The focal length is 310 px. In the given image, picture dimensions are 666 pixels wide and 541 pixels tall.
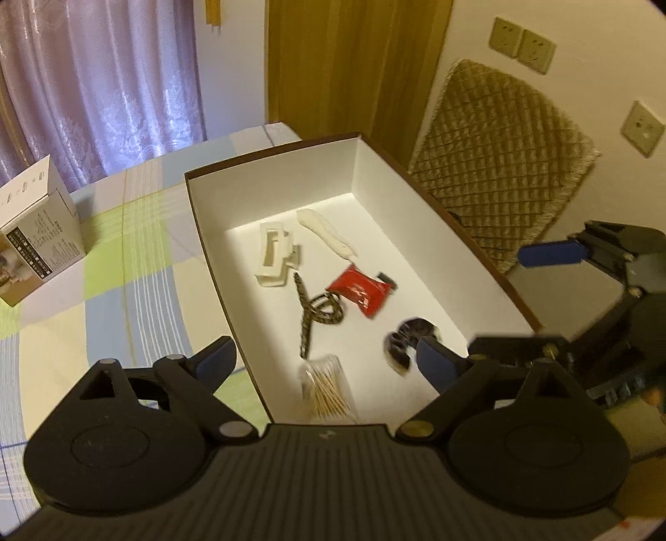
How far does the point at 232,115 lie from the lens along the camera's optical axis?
32.83 inches

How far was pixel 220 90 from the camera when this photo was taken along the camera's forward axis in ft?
2.841

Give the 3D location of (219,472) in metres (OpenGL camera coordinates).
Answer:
(-0.019, -0.037, -0.044)

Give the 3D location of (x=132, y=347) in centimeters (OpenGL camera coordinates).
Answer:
(-23.7, -9.9, -31.3)

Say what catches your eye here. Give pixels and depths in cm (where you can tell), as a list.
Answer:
- tablecloth [137, 266]: 38.0 cm
- small printed carton [38, 233]
- leopard hair clip [312, 316]: 35.9 cm
- white-lined box [271, 158]: 37.3 cm
- red packet [360, 291]: 36.1 cm
- dark scrunchie [406, 339]: 31.7 cm

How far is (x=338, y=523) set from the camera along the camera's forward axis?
0.114ft

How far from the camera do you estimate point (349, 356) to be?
0.337m

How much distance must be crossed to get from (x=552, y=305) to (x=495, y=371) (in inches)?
33.24

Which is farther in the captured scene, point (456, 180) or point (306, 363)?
point (456, 180)

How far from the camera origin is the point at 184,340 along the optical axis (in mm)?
329

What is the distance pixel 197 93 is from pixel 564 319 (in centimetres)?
164.5

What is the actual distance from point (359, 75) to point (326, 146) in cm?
37.7

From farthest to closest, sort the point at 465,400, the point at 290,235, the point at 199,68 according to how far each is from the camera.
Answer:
the point at 199,68, the point at 290,235, the point at 465,400

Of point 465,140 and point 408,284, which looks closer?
point 408,284

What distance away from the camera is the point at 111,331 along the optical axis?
31.9 cm

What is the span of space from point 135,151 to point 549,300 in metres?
1.746

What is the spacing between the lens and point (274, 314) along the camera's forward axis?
0.360 metres

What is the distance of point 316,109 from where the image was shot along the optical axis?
0.653m
